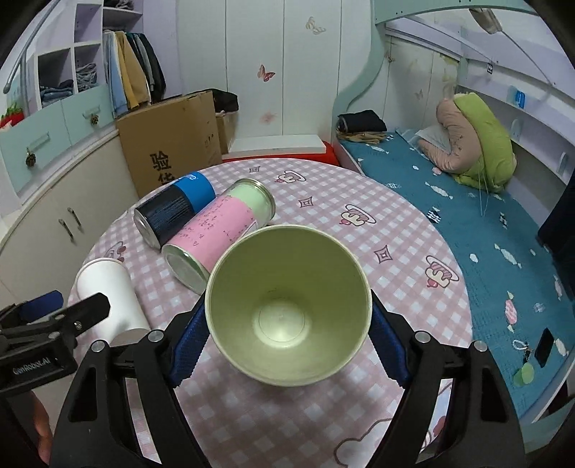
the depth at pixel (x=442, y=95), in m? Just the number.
1.265
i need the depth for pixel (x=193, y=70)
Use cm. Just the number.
114.5
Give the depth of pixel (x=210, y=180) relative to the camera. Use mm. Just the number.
408
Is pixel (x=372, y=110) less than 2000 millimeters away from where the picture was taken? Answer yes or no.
yes
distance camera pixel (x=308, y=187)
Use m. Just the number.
0.371
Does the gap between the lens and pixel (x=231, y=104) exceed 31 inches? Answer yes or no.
yes
